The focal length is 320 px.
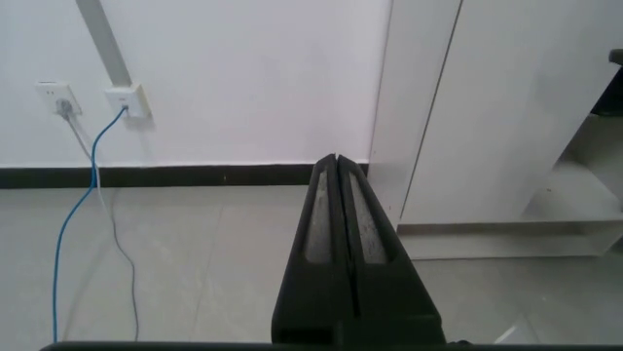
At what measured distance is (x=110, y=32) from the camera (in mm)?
541

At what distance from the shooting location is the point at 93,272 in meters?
0.608

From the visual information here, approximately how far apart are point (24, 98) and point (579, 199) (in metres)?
1.073

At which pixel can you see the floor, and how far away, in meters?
[195, 263], 0.622 meters

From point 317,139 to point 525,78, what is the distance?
1.303ft

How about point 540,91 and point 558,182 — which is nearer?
point 540,91

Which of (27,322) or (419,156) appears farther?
(27,322)

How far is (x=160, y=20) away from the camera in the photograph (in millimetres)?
536

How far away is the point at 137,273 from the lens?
1.992 feet

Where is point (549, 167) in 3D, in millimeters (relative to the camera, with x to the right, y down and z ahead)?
(368, -20, 489)

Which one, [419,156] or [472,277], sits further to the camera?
[472,277]

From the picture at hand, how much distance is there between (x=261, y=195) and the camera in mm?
741

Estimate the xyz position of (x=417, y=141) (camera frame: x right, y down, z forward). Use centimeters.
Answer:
(14.6, -5.3, 44.0)

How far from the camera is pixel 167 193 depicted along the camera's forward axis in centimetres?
73.8

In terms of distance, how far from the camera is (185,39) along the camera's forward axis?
55.6 centimetres

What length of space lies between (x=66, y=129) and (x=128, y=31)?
10.31 inches

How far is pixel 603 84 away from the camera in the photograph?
0.396m

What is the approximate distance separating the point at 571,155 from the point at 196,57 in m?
0.778
